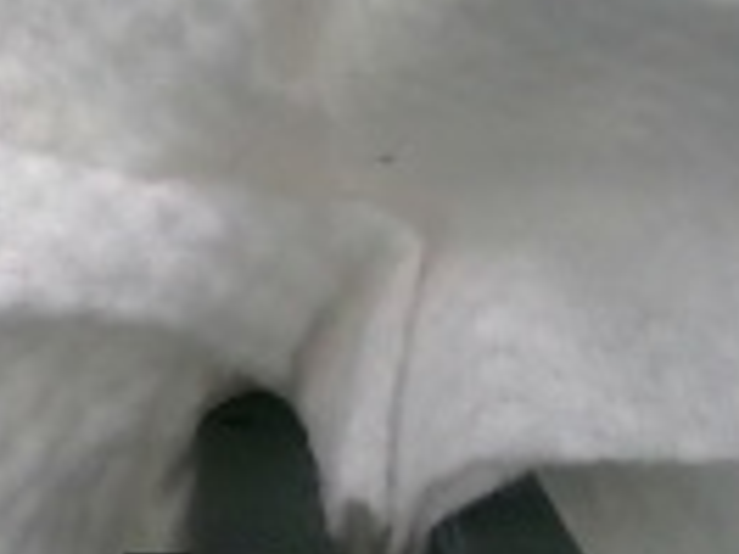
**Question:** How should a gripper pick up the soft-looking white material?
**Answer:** Pinch it gently and lift slowly so that it doesn't tear.

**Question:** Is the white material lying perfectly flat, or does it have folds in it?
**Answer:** It has folds in it rather than lying flat.

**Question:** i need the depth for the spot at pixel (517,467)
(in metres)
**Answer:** 0.094

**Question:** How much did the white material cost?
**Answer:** Can't tell from the photo.

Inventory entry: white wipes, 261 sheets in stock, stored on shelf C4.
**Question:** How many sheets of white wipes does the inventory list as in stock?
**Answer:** The inventory lists 261 sheets in stock.

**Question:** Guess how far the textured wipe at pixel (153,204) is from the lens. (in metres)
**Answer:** 0.093

